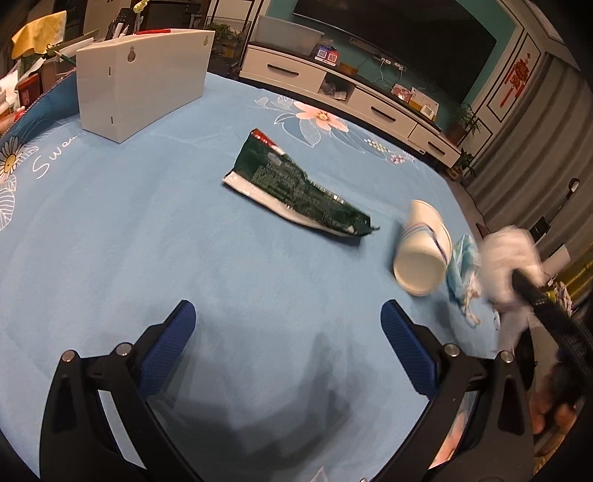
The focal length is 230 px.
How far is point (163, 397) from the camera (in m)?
0.092
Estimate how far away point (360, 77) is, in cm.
138.9
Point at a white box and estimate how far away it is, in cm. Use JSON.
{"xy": [132, 79], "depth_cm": 15.2}
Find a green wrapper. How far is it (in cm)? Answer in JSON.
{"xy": [264, 173], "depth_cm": 19.4}
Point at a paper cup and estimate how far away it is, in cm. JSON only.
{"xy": [425, 250], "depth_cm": 16.8}
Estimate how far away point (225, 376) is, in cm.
11.4
